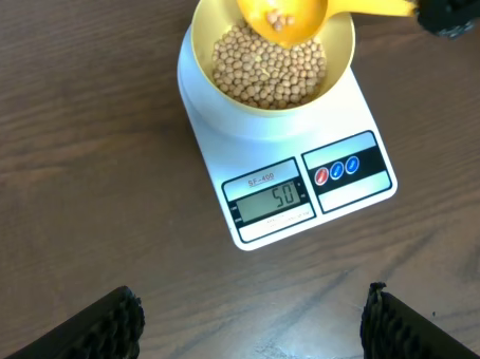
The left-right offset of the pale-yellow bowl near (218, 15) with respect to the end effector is three centimetres to the left.
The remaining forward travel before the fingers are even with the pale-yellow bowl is twenty-three centimetres.
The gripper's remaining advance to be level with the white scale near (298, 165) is twenty centimetres.
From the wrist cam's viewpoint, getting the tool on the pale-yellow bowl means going up.
